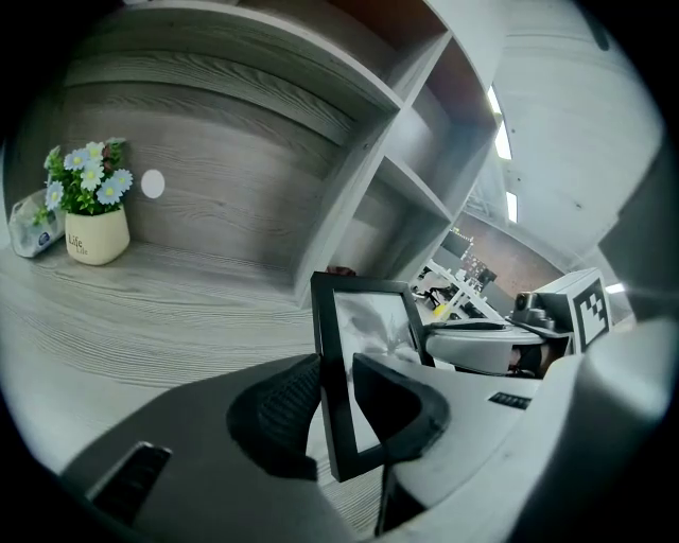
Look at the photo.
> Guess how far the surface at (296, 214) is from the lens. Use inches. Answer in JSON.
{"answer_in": 12.1}
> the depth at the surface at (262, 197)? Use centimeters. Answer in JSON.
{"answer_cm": 26.1}
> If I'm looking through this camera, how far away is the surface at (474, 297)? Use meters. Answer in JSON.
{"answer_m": 1.741}
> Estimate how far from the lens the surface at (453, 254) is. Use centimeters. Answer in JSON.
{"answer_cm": 210.9}
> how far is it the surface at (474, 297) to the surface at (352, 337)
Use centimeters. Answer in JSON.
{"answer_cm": 241.2}
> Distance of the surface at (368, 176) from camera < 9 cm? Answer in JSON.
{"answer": false}
